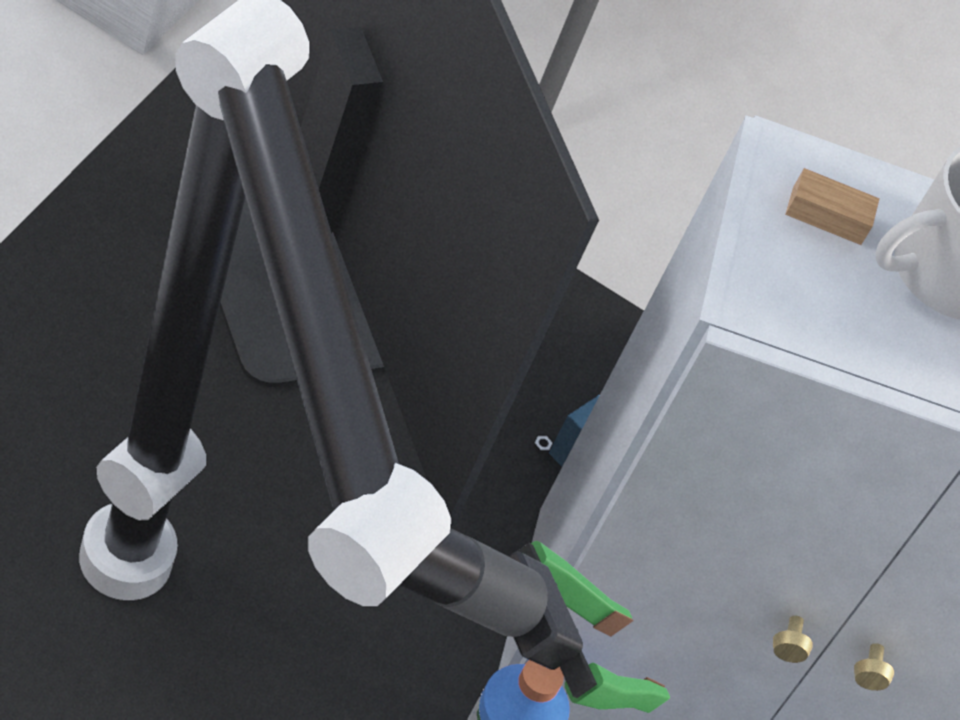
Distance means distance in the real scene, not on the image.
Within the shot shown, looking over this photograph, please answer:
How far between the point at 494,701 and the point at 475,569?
41.9 cm

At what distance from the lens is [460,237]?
1792 millimetres

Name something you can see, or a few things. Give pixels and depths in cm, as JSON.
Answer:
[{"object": "block", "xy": [832, 206], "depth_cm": 159.0}, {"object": "monitor", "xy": [428, 216], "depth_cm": 184.1}]

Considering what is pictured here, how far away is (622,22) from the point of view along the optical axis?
10.819 feet

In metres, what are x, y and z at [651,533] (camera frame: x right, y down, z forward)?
(0.116, 0.118, 1.693)

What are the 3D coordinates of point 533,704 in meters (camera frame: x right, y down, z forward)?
(0.038, 0.246, 1.786)

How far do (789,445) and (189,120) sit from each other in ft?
2.594

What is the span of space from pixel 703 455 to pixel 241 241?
2.043 ft

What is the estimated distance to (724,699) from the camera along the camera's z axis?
1832 millimetres

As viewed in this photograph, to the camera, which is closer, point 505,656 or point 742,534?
point 742,534

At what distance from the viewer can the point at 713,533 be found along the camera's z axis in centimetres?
167.7

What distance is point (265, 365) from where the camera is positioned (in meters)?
2.040

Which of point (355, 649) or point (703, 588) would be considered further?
point (355, 649)

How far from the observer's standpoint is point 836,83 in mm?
3335

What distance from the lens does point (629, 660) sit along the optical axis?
71.68 inches

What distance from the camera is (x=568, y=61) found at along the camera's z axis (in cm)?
302.4

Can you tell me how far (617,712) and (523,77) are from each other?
1.674ft

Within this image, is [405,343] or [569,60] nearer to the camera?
[405,343]
